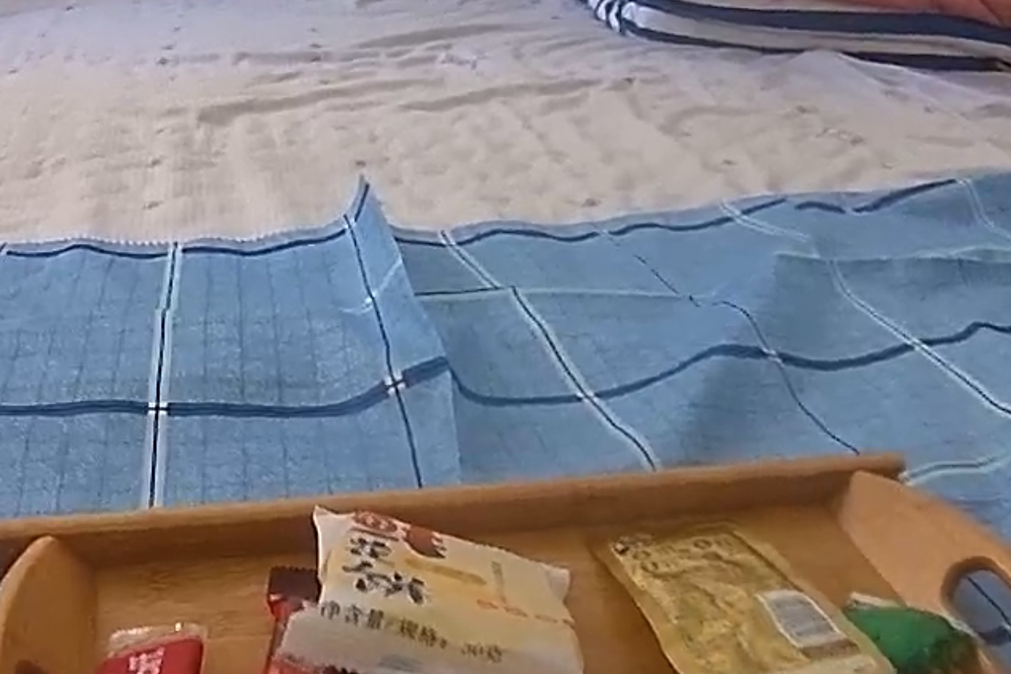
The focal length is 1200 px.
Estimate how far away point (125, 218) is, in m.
0.74
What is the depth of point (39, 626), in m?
0.35
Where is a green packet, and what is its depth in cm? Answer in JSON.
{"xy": [912, 641], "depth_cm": 37.5}
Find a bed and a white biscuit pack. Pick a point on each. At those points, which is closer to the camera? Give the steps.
Bed: pixel (218, 130), depth ≈ 91.5 cm
White biscuit pack: pixel (441, 617), depth ≈ 33.5 cm
Depths: 33.5 < 91.5
Answer: white biscuit pack
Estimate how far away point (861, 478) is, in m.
0.48
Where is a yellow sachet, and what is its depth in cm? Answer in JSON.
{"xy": [737, 617], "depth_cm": 39.1}
